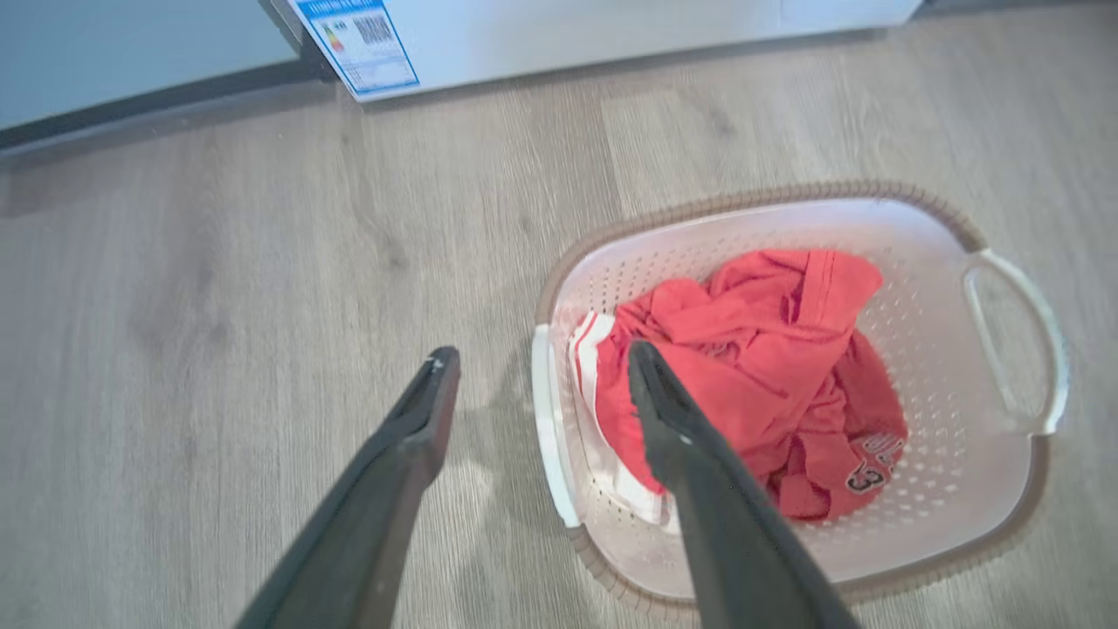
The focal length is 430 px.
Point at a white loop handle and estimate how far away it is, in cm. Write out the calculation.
Pixel: (548, 416)
Edge pixels: (535, 331), (566, 526)
Apparent size = sqrt((566 - 535)^2 + (526 - 331)^2) = 197 px
True size ≈ 10.8 cm
Depth = focal length * true size / apparent size = 430 * 10.8 / 197 = 23.6 cm
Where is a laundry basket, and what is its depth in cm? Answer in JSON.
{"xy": [953, 508], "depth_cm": 26.7}
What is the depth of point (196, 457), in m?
0.40
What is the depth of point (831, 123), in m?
0.45
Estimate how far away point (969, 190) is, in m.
0.43
